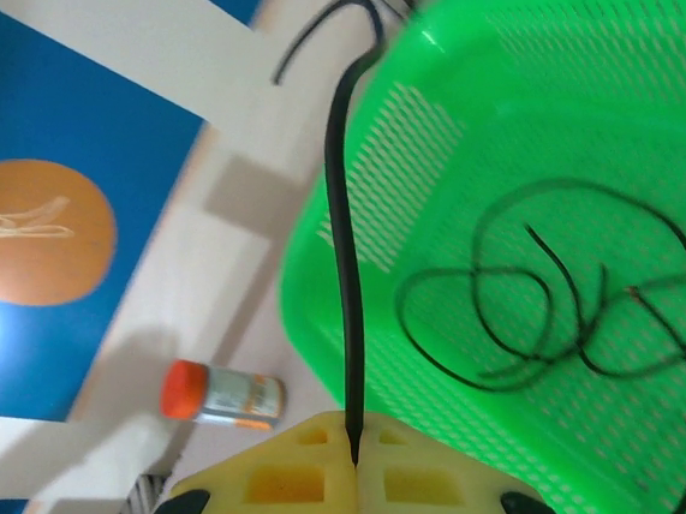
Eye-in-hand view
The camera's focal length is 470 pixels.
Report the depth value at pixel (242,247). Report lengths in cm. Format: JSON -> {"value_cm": 60.6}
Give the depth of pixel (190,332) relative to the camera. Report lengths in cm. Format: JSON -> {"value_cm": 61.8}
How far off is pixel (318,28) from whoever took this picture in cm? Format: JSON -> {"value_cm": 54.2}
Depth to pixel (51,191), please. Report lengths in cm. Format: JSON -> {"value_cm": 47.8}
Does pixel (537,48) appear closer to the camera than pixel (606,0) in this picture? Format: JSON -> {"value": false}
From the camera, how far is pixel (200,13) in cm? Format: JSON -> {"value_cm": 48.0}
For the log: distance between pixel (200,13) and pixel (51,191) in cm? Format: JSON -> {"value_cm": 23.4}
